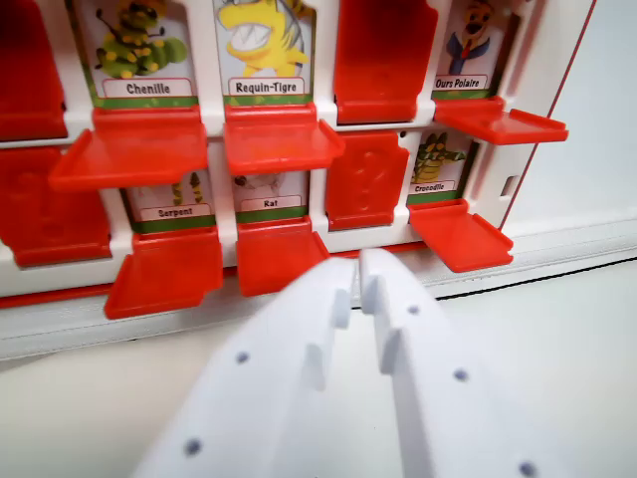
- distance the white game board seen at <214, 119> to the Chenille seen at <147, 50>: 23 millimetres
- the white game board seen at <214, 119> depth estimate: 93 millimetres
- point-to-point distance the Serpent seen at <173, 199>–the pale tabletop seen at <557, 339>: 189 millimetres
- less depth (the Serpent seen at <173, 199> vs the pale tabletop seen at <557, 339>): the Serpent
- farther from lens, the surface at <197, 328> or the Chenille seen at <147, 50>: the surface at <197, 328>
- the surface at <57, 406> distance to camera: 121 millimetres
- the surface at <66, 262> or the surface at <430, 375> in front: the surface at <430, 375>
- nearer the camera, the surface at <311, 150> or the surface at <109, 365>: the surface at <311, 150>
